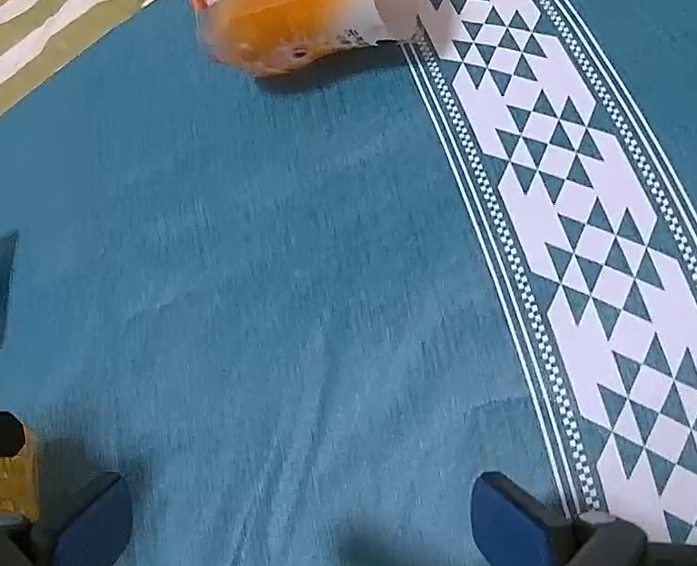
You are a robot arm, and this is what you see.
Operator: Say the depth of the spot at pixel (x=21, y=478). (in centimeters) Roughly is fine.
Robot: 25 centimeters
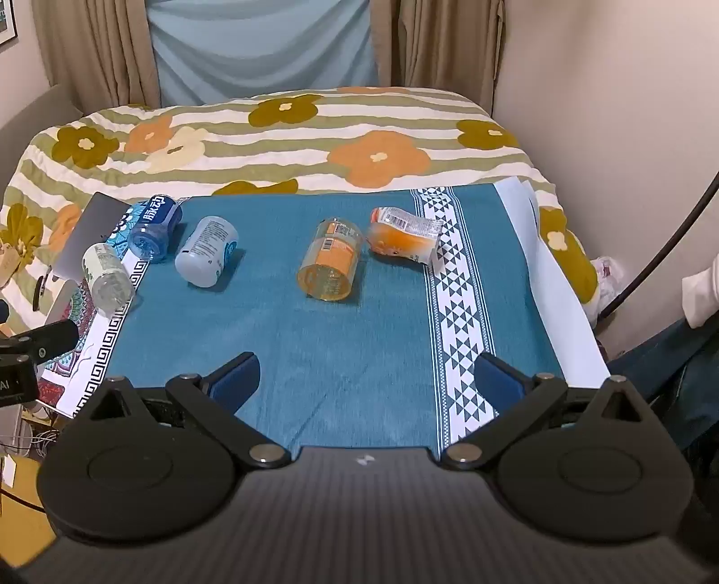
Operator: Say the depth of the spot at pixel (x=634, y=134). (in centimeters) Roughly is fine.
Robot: 56 centimeters
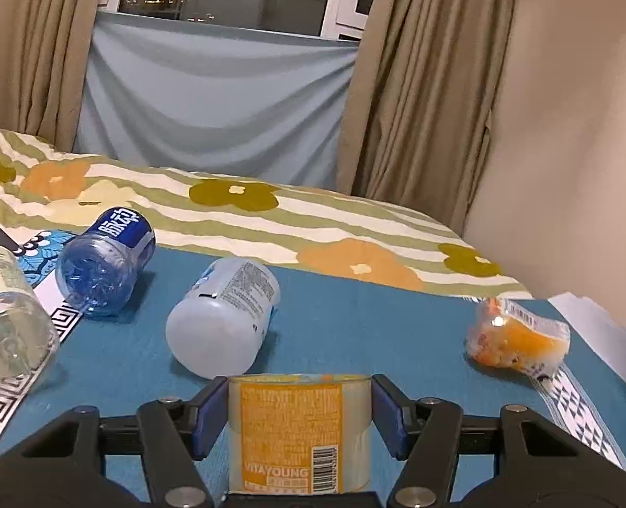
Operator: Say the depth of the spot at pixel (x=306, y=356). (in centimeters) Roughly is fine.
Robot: 28 centimeters
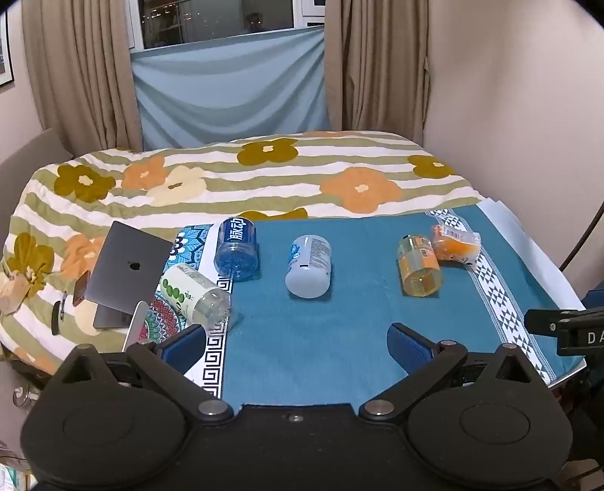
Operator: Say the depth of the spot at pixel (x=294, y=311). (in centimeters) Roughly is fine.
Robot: 38 centimeters
